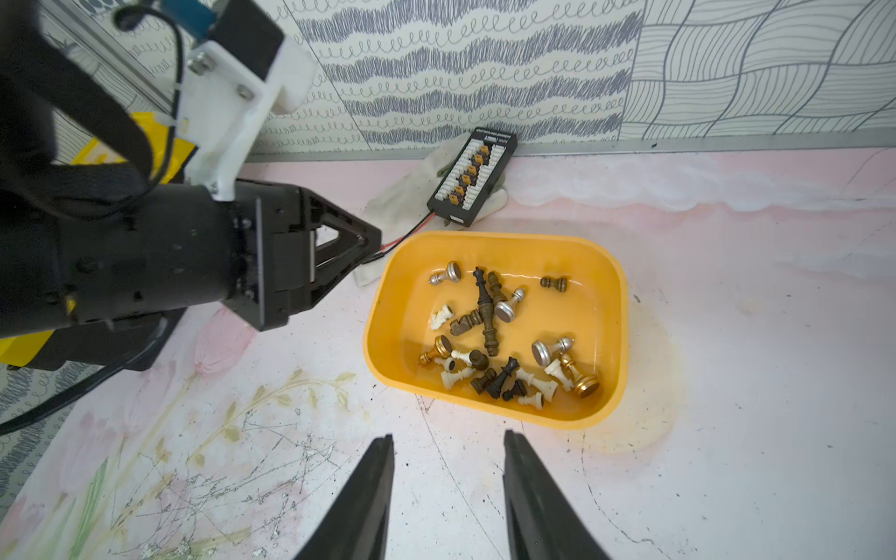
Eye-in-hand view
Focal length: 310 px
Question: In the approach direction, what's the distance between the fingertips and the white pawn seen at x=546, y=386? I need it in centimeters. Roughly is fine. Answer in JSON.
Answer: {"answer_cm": 16}

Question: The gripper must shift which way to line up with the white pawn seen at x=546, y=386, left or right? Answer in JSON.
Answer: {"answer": "right"}

